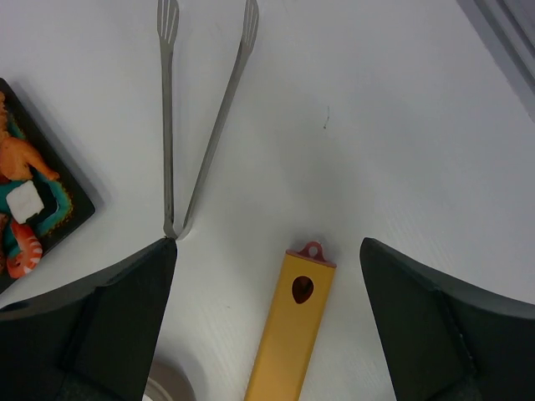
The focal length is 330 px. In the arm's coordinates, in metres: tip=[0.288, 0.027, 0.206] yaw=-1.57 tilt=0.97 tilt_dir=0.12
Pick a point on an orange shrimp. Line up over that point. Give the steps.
Orange shrimp: at (21, 265)
Going straight down, the gripper lands at: (302, 238)
Offset right in the picture ≈ -0.298 m
Offset up in the picture ≈ -0.027 m
Picture right, in the arm's axes = (cos(yaw), sin(yaw)) = (cos(-1.57), sin(-1.57)) = (0.001, -1.000)
Picture up, in the arm's axes = (-sin(yaw), cos(yaw)) = (1.000, 0.001)
Move = offset right × picture right + offset up × picture up = -0.298 × (0.001, -1.000) + (-0.027) × (1.000, 0.001) = (-0.027, 0.298) m
Target = tip + move = (0.288, 0.027) + (-0.027, 0.298) = (0.261, 0.325) m
Distance to move = √((-0.027)² + 0.298²) = 0.299 m
Lined up before moving (within 0.02 m)? 0.299 ≥ 0.02, so no
